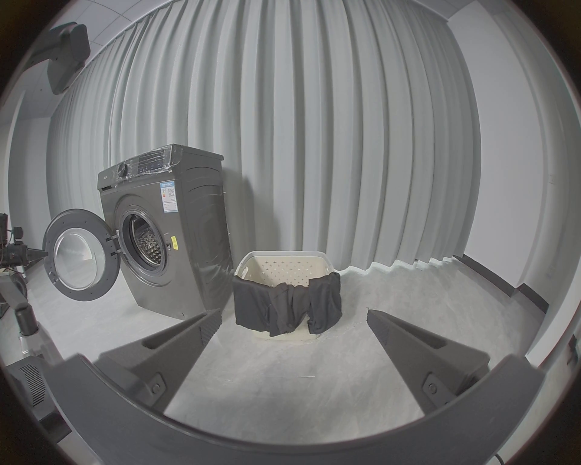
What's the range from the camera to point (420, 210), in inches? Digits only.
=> 40.4
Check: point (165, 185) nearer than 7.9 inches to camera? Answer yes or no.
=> no
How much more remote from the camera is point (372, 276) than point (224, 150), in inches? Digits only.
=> 8.8
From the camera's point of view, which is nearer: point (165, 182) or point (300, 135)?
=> point (165, 182)
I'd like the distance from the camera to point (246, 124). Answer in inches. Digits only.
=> 34.2
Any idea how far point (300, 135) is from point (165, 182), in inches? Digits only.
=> 31.0
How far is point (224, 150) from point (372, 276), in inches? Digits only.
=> 53.9
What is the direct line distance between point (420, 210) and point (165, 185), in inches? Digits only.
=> 62.1
